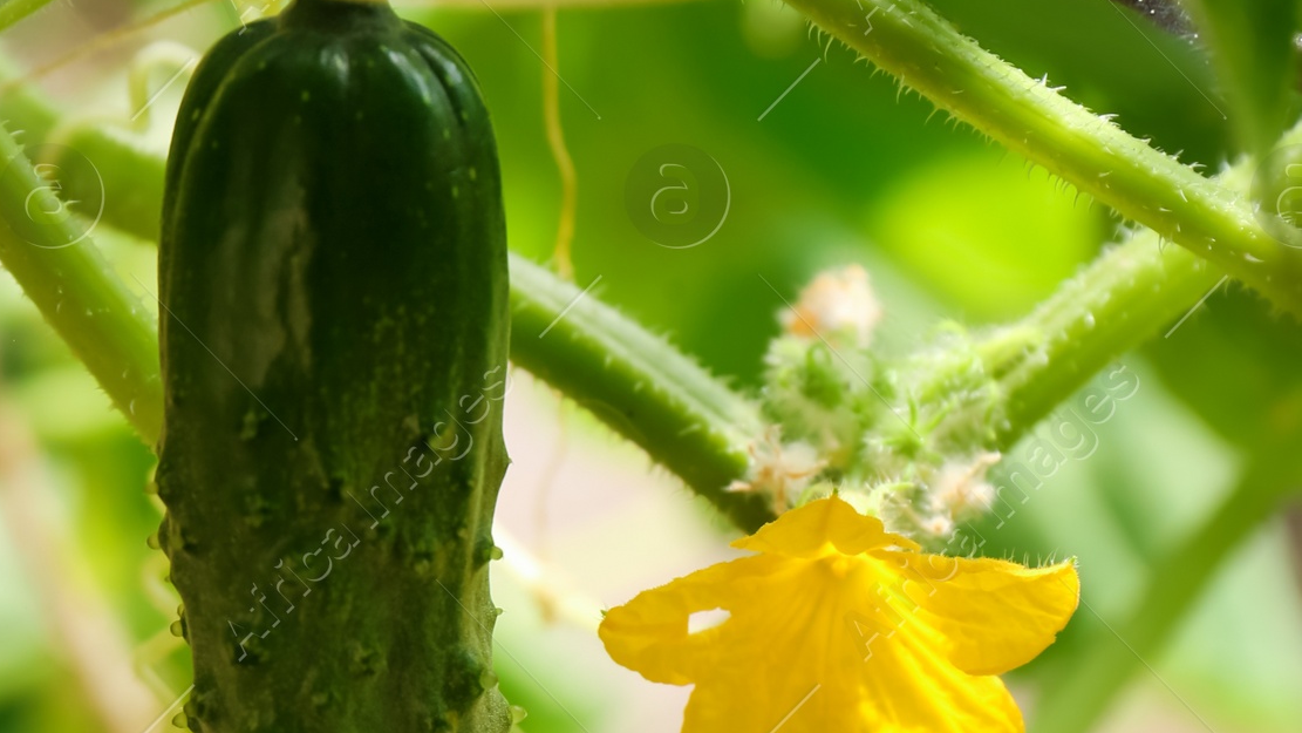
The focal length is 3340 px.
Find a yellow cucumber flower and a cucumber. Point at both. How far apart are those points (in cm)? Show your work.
Yellow cucumber flower: at (842, 662), depth ≈ 26.5 cm
Cucumber: at (359, 544), depth ≈ 25.0 cm
Difference in the image plane ≈ 4.0 cm
Depth difference = 26.5 - 25.0 = 1.5 cm
Straight-line distance = √(difference in the image plane² + depth difference²) = √(4.0² + 1.5²) = 4.3 cm
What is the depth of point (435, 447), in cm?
25.1
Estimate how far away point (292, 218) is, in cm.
24.6
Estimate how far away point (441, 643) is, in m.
0.256
